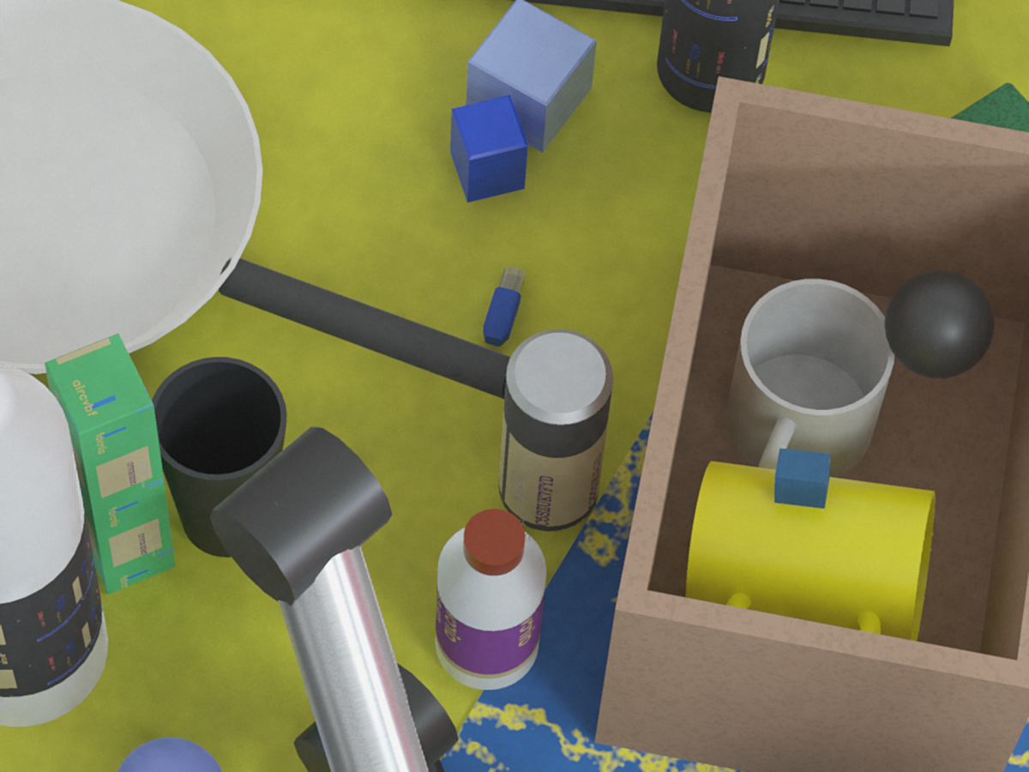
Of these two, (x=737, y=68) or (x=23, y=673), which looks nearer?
(x=23, y=673)

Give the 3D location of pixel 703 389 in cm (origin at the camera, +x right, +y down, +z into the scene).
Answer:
(10.2, 0.2, 178.2)

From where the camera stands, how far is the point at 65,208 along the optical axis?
5.973ft

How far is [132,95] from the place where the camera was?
1855 mm

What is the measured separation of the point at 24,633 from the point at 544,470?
276mm

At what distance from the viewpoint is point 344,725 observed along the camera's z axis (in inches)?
56.59

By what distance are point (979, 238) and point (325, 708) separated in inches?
19.51

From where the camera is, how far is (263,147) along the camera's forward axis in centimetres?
184.7

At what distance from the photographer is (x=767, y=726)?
1.629m

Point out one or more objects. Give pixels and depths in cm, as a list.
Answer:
- box [115, 461]: 159.3 cm
- ball [939, 324]: 166.4 cm

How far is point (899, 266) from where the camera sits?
1.781 m

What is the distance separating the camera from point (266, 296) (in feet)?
5.747

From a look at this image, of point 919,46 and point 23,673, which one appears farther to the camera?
point 919,46

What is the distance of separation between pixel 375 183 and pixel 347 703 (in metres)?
0.476

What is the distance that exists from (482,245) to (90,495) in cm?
31.2

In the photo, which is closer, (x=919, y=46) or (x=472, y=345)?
(x=472, y=345)

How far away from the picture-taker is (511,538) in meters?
1.599

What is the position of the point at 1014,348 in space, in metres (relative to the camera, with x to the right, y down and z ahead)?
(0.272, -0.020, 1.801)
